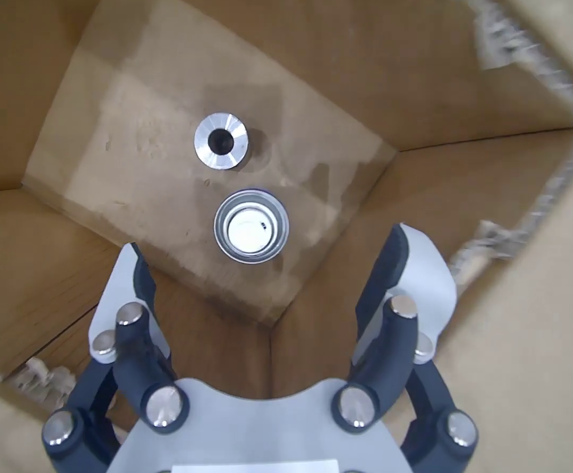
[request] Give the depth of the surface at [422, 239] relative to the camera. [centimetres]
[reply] Close to 9.5cm.
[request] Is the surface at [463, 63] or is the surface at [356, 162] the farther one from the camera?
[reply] The surface at [356, 162] sits farther back.
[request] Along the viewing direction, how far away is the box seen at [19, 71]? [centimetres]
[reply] That's 15.8cm.
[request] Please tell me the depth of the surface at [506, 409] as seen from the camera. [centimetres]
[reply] 11.7cm or so.
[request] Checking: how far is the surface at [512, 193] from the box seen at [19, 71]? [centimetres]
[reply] Approximately 31.8cm.
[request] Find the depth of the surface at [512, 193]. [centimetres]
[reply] Roughly 11.2cm.
